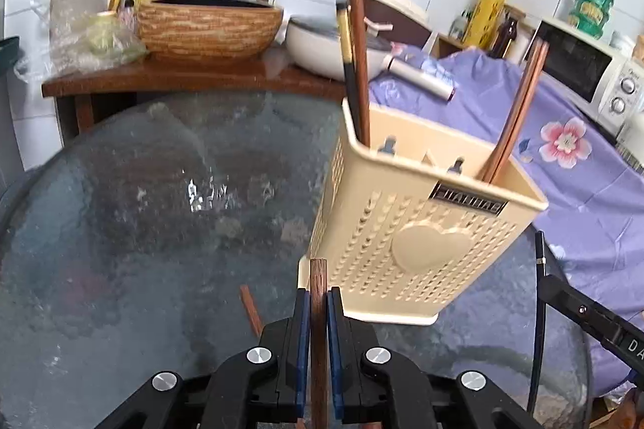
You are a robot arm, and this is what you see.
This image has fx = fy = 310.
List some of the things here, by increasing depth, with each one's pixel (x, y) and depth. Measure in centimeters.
1. beige plastic basket: [404, 225]; 17.4 cm
2. white frying pan: [312, 44]; 63.4 cm

